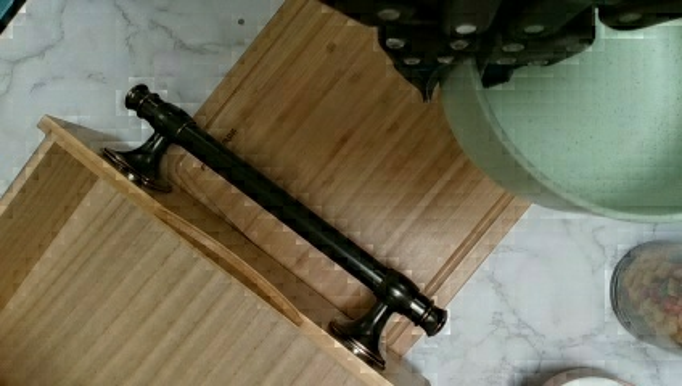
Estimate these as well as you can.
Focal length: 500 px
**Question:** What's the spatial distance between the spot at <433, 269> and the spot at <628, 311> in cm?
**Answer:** around 17.5 centimetres

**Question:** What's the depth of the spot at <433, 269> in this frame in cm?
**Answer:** around 45.3 centimetres

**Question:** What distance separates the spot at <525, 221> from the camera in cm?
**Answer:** around 47.6 centimetres

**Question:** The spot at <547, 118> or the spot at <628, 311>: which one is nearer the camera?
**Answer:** the spot at <547, 118>

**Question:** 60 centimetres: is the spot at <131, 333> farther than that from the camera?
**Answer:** no

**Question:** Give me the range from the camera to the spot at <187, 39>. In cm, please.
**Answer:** around 50.5 centimetres

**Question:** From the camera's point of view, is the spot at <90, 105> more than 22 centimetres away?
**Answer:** yes

